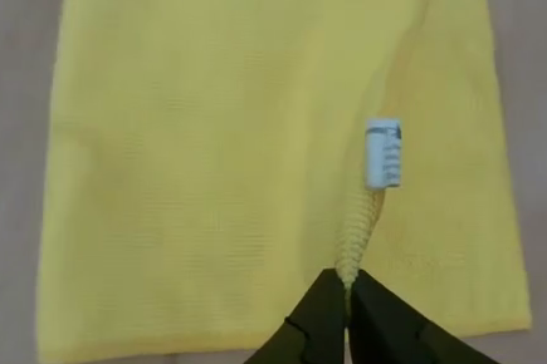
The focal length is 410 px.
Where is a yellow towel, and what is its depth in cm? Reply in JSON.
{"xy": [221, 88], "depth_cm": 17.6}
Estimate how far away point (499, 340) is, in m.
0.190
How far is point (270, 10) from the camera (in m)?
0.189
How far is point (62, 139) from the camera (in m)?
0.159
